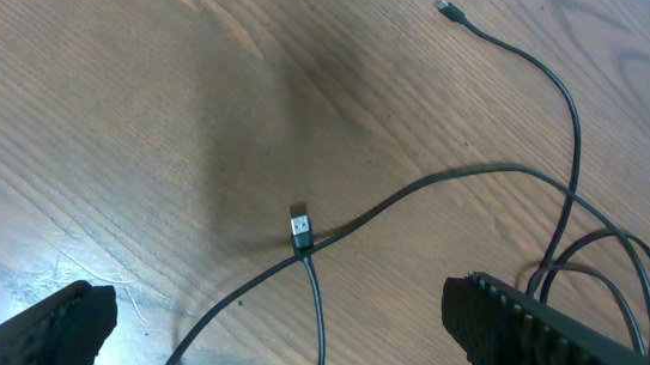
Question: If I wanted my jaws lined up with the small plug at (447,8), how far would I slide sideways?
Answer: Roughly 0.153 meters right for the small plug at (447,8).

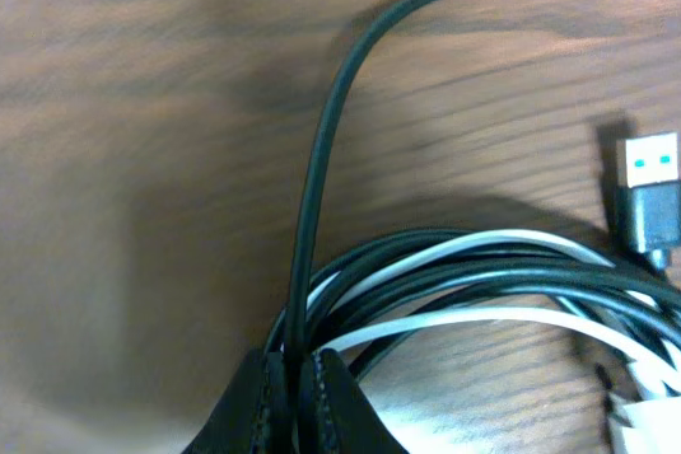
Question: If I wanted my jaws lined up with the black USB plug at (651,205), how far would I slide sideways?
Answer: Roughly 0.093 meters right for the black USB plug at (651,205).

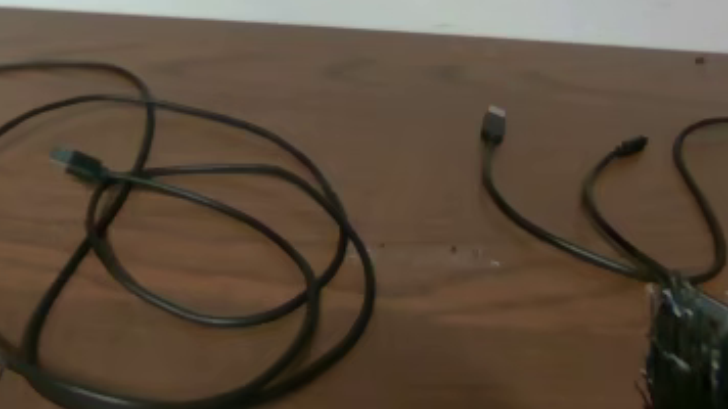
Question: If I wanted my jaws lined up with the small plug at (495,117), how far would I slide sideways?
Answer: Roughly 0.134 meters right for the small plug at (495,117).

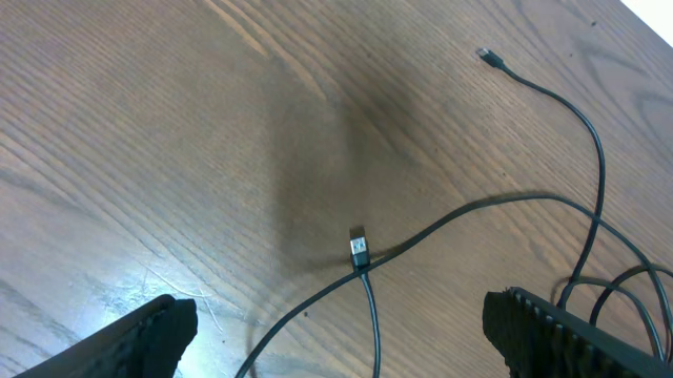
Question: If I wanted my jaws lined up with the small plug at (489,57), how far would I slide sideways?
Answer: Roughly 0.156 meters right for the small plug at (489,57).

